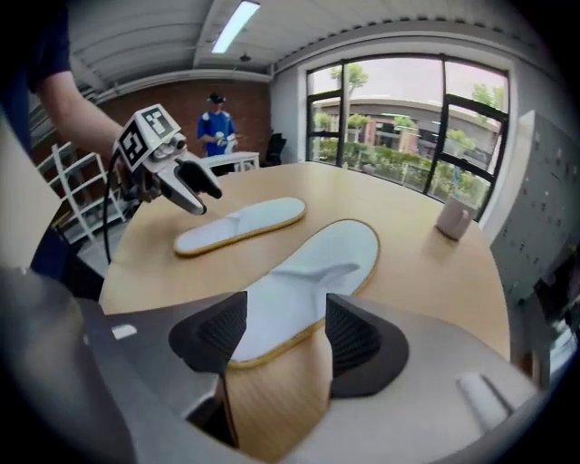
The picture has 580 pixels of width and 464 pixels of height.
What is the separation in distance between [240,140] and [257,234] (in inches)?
145.00

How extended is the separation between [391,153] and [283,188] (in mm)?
2432

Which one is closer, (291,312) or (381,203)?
(291,312)

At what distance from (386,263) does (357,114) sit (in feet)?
9.526

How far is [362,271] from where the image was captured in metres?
0.158

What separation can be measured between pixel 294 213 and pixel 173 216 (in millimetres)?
313

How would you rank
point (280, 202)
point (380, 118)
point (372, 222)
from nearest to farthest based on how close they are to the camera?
point (372, 222)
point (280, 202)
point (380, 118)

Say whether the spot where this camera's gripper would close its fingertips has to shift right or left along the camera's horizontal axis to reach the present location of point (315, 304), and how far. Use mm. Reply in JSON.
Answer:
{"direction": "right", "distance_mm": 37}

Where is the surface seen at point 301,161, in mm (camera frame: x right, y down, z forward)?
(321, -1565, 3089)

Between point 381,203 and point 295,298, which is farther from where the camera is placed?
point 381,203

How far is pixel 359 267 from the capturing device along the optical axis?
0.532ft

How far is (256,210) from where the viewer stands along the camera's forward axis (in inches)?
11.44

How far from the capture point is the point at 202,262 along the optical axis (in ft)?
0.587

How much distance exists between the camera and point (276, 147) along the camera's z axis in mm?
2738

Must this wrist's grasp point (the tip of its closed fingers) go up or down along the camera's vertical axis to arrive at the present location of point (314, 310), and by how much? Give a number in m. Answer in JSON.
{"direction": "down", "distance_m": 0.034}

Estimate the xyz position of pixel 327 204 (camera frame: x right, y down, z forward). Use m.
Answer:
(0.100, -0.057, 0.335)

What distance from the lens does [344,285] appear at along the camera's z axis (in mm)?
148

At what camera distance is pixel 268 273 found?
6.62 inches

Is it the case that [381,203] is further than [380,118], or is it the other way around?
[380,118]

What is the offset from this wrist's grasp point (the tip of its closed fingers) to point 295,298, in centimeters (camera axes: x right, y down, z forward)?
(1.6, 2.6, 3.3)

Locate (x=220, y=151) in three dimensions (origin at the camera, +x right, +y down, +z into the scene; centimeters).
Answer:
(-89.7, -100.4, 158.5)

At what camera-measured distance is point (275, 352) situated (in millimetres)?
95

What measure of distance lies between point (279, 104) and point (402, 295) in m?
4.017

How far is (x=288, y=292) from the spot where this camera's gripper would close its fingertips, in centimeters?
4.6

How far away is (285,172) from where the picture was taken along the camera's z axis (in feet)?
2.038

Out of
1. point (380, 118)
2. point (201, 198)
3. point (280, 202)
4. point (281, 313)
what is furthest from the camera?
point (380, 118)

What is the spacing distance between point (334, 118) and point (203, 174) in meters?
3.046
